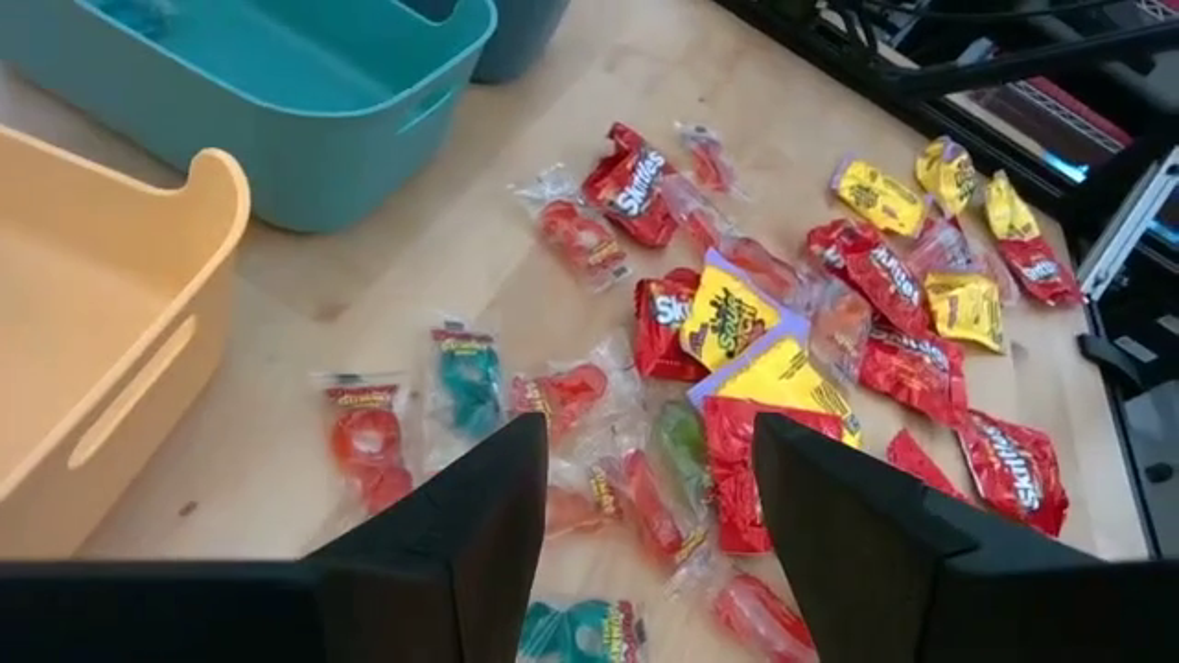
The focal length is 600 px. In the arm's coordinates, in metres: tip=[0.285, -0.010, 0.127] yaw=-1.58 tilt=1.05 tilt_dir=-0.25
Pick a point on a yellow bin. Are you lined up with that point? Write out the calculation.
Yellow bin: at (116, 245)
Spot straight below the gripper: (473, 607)
Offset right in the image ≈ -0.146 m
Offset up in the image ≈ 0.101 m
Image right, in the arm's axes = (cos(yaw), sin(yaw)) = (cos(-1.58), sin(-1.58)) = (-0.009, -1.000)
Image up, in the arm's axes = (-sin(yaw), cos(yaw)) = (1.000, -0.009)
Move = offset right * image right + offset up * image up = -0.146 * (-0.009, -1.000) + 0.101 * (1.000, -0.009) = (0.102, 0.145) m
New position = tip + move = (0.285, -0.010) + (0.102, 0.145) = (0.387, 0.135) m
Distance to move = sqrt(0.102^2 + 0.145^2) = 0.177 m
Lined up (within 0.02 m)? 0.177 >= 0.02, so no
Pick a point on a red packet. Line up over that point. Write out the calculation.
Red packet: at (1008, 452)
Spot straight below the gripper: (473, 607)
Offset right in the image ≈ 0.305 m
Offset up in the image ≈ 0.111 m
Image right, in the arm's axes = (cos(yaw), sin(yaw)) = (cos(-1.58), sin(-1.58)) = (-0.009, -1.000)
Image up, in the arm's axes = (-sin(yaw), cos(yaw)) = (1.000, -0.009)
Move = offset right * image right + offset up * image up = 0.305 * (-0.009, -1.000) + 0.111 * (1.000, -0.009) = (0.108, -0.306) m
New position = tip + move = (0.285, -0.010) + (0.108, -0.306) = (0.393, -0.316) m
Distance to move = sqrt(0.108^2 + (-0.306)^2) = 0.324 m
Lined up already (within 0.02 m)? 0.324 >= 0.02, so no
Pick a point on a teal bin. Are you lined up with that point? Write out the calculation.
Teal bin: at (304, 83)
Spot straight below the gripper: (473, 607)
Offset right in the image ≈ -0.124 m
Offset up in the image ≈ 0.244 m
Image right, in the arm's axes = (cos(yaw), sin(yaw)) = (cos(-1.58), sin(-1.58)) = (-0.009, -1.000)
Image up, in the arm's axes = (-sin(yaw), cos(yaw)) = (1.000, -0.009)
Move = offset right * image right + offset up * image up = -0.124 * (-0.009, -1.000) + 0.244 * (1.000, -0.009) = (0.245, 0.122) m
New position = tip + move = (0.285, -0.010) + (0.245, 0.122) = (0.530, 0.112) m
Distance to move = sqrt(0.245^2 + 0.122^2) = 0.274 m
Lined up (within 0.02 m)? 0.274 >= 0.02, so no
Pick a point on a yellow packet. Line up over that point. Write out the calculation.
Yellow packet: at (874, 194)
Spot straight below the gripper: (473, 607)
Offset right in the image ≈ 0.275 m
Offset up in the image ≈ 0.329 m
Image right, in the arm's axes = (cos(yaw), sin(yaw)) = (cos(-1.58), sin(-1.58)) = (-0.009, -1.000)
Image up, in the arm's axes = (-sin(yaw), cos(yaw)) = (1.000, -0.009)
Move = offset right * image right + offset up * image up = 0.275 * (-0.009, -1.000) + 0.329 * (1.000, -0.009) = (0.327, -0.278) m
New position = tip + move = (0.285, -0.010) + (0.327, -0.278) = (0.612, -0.288) m
Distance to move = sqrt(0.327^2 + (-0.278)^2) = 0.429 m
Lined up already (within 0.02 m)? 0.429 >= 0.02, so no
